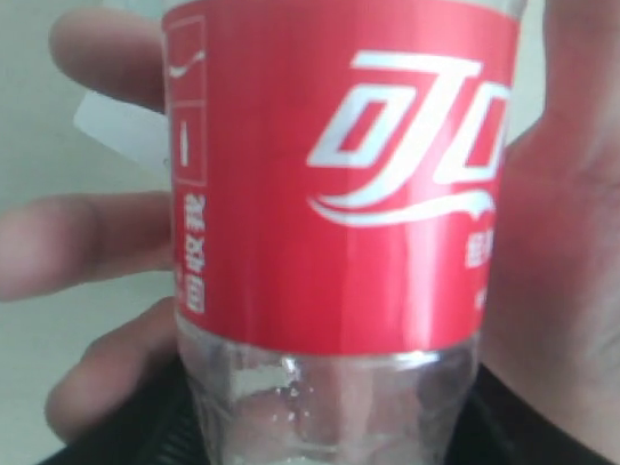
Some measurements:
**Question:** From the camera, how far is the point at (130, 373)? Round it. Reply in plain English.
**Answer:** From the viewpoint of this photo, the point at (130, 373) is 10 centimetres away.

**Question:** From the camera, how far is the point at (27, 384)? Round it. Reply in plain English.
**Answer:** From the viewpoint of this photo, the point at (27, 384) is 22 centimetres away.

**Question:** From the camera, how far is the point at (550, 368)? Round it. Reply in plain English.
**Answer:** From the viewpoint of this photo, the point at (550, 368) is 14 centimetres away.

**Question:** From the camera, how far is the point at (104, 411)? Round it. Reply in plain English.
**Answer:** From the viewpoint of this photo, the point at (104, 411) is 9 centimetres away.

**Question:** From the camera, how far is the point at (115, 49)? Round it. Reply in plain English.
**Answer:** From the viewpoint of this photo, the point at (115, 49) is 11 centimetres away.

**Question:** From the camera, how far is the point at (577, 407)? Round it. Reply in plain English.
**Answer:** From the viewpoint of this photo, the point at (577, 407) is 14 centimetres away.

